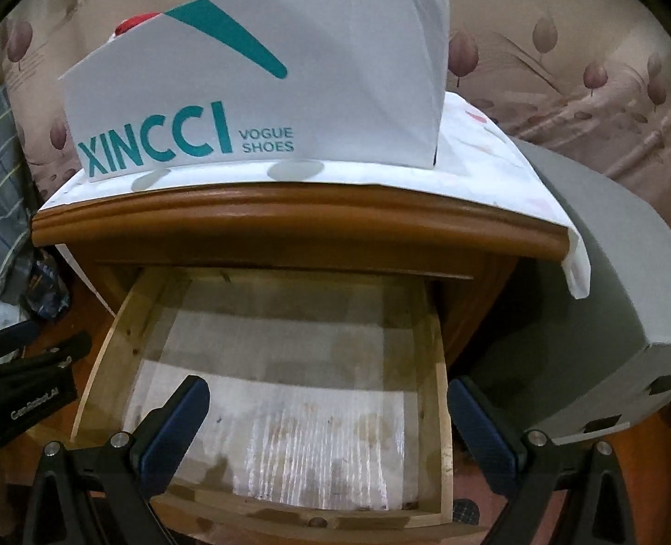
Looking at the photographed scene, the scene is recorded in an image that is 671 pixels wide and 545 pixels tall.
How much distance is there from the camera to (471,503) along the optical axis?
1.162 feet

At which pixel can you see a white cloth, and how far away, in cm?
(515, 190), 15.2 cm

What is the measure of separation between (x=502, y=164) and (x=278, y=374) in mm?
299

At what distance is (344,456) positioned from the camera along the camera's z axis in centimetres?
23.8

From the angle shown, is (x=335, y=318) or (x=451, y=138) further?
(x=335, y=318)

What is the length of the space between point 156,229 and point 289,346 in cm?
21.3

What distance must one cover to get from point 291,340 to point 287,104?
25.9cm

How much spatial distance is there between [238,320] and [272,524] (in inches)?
9.94

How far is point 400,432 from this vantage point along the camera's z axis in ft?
0.834

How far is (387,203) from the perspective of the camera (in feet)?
0.479

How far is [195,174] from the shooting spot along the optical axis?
0.158 m

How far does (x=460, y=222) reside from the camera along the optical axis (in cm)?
14.4

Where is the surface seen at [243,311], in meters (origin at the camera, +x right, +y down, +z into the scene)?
(-0.119, 0.049, 0.355)

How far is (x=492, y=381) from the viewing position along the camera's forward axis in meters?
0.363

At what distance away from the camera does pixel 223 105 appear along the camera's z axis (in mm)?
141

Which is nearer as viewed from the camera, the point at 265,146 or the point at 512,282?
the point at 265,146

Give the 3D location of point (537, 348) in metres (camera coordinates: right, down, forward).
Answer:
(0.239, 0.084, 0.266)

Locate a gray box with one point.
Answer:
(608,278)

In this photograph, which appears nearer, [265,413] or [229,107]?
[229,107]

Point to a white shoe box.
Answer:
(256, 83)
